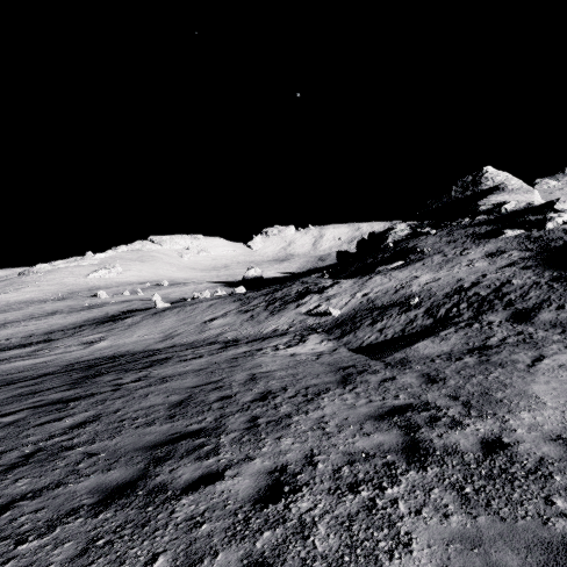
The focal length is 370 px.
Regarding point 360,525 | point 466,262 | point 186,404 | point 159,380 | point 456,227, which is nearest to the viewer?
point 360,525

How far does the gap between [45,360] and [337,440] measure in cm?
2090

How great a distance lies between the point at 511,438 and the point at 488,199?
5482 centimetres

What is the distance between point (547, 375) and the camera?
26.9 ft

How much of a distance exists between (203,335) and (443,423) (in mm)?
18064

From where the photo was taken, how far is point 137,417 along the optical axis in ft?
26.9

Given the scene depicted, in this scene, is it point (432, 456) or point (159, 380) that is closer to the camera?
point (432, 456)

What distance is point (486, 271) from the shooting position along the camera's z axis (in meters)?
24.1

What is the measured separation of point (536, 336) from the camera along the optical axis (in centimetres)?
1229

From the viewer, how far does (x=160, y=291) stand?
7970cm

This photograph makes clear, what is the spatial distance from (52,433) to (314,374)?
21.2 feet

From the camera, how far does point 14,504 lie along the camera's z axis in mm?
4836

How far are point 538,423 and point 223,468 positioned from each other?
5.08 metres

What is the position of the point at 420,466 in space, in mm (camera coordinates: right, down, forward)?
(1813, 2447, 4772)

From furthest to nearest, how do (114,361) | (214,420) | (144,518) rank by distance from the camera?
(114,361) → (214,420) → (144,518)

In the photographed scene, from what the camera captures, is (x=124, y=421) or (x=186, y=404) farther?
(x=186, y=404)

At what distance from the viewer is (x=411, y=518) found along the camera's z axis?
12.1 feet

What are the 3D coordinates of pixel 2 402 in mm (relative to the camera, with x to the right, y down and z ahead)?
(-8649, 3717, 11255)

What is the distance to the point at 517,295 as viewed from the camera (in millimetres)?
17182

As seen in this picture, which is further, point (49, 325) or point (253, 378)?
point (49, 325)

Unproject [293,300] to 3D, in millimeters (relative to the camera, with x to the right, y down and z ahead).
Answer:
(739, 1388, 27766)

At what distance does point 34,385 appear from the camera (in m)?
13.6

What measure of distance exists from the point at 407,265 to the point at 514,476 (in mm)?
31463
